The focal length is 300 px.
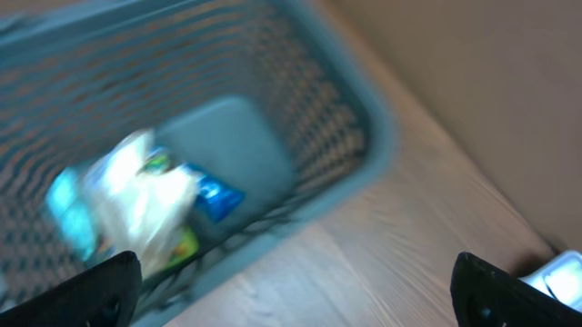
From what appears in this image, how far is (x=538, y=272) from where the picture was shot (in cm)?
54.9

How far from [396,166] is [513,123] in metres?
0.229

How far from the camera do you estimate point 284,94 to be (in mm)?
448

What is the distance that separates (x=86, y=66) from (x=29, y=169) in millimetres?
181

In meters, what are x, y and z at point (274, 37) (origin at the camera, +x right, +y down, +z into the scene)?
(-0.024, -0.170, 0.394)

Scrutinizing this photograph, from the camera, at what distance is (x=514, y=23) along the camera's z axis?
0.475m

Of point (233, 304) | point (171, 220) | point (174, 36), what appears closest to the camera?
point (174, 36)

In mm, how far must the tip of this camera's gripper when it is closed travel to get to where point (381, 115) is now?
250

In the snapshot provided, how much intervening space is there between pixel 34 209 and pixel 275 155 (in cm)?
35.6

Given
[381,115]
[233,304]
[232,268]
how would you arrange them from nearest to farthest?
[232,268], [381,115], [233,304]

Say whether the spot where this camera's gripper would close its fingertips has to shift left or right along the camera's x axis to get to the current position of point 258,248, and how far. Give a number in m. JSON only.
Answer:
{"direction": "left", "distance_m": 0.027}

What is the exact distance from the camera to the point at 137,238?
0.406 m

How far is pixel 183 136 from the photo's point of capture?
20.24 inches

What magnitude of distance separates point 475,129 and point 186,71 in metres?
0.589

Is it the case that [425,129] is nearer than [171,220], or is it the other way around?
[171,220]

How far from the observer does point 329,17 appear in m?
0.708

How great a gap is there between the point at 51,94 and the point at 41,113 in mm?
34

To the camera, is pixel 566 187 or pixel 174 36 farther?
pixel 566 187

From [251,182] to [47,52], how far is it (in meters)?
0.318

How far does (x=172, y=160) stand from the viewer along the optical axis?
1.637 ft

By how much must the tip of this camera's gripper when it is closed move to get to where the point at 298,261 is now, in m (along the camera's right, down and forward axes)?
(0.013, 0.138, 0.430)

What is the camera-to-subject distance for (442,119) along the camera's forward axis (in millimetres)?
679

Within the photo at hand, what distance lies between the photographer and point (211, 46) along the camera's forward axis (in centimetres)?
42.2

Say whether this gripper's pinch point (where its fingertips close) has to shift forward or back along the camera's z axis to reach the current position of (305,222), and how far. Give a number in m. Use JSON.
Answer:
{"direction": "forward", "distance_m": 0.168}

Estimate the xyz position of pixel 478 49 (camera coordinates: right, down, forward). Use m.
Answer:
(0.344, -0.212, 0.539)

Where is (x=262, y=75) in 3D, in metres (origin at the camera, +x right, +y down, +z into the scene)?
(-0.047, -0.142, 0.471)

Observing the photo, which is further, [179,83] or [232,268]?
[179,83]
